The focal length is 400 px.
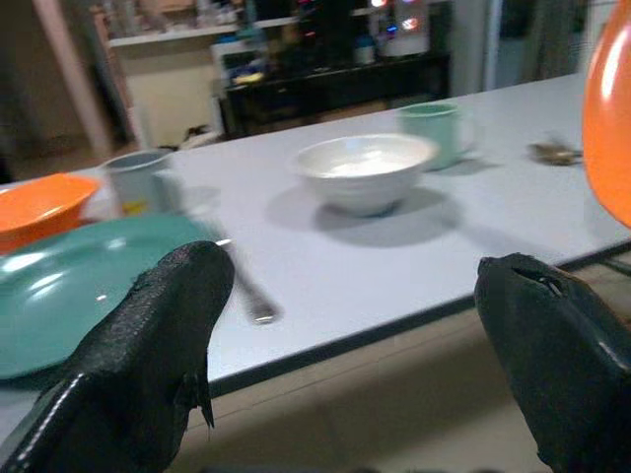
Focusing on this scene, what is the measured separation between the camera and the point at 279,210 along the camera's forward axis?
18.52 inches

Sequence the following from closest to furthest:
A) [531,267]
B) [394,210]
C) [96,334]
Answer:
1. [96,334]
2. [531,267]
3. [394,210]

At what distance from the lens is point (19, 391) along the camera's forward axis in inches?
9.70

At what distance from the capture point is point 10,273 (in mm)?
342

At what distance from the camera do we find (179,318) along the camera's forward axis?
0.236 ft

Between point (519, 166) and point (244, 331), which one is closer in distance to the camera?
point (244, 331)

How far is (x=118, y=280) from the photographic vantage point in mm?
342

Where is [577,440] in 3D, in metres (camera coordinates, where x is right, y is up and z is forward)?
(0.041, -0.032, 0.064)

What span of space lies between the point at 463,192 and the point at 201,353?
433mm

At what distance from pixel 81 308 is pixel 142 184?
168mm

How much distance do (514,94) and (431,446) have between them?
817mm

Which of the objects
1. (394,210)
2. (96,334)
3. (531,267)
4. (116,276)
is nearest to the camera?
(96,334)

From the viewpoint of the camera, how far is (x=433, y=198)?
457 mm

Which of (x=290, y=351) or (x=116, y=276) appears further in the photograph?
(x=116, y=276)

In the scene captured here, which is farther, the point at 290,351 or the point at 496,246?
the point at 496,246

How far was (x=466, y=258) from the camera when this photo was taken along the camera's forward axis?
1.129 feet

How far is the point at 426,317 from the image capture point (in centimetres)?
29.4

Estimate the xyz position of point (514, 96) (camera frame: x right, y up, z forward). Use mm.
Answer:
(438, 327, 899)

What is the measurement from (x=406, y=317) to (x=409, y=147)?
237 millimetres

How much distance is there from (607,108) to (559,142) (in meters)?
0.356

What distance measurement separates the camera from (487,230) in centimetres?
38.4

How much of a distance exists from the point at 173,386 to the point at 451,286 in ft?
0.895

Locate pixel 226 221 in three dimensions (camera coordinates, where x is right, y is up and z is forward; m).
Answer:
(-0.107, 0.022, 0.458)
